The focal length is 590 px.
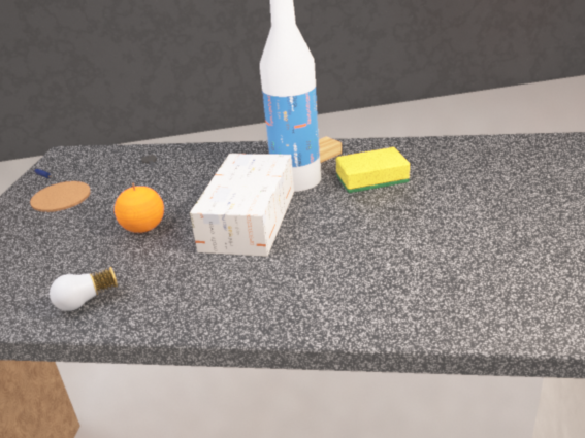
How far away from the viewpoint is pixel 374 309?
64.1 cm

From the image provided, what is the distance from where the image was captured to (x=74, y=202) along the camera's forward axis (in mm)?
901

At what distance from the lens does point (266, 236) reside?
0.734 m

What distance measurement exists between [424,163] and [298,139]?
21.9cm

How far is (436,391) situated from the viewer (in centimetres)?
158.3

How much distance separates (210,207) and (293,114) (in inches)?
7.37

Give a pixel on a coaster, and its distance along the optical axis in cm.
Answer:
[60, 196], 92.2 cm

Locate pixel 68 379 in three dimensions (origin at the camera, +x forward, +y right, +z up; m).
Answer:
(1.722, -0.659, -0.473)

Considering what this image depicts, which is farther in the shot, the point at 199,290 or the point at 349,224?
the point at 349,224

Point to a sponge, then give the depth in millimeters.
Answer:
(372, 170), 854 millimeters

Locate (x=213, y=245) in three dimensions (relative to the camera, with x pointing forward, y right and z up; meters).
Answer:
(0.751, -0.102, -0.034)

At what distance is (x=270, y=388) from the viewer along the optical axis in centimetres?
163.6

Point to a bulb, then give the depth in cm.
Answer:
(79,289), 66.4 cm

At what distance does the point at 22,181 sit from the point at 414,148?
2.177ft

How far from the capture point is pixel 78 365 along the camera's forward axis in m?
1.770

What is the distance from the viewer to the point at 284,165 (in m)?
0.823

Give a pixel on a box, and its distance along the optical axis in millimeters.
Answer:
(244, 205), 735 millimeters

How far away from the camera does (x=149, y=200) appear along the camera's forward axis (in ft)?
2.583

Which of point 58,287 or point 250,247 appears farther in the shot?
point 250,247

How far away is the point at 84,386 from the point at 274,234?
3.871ft
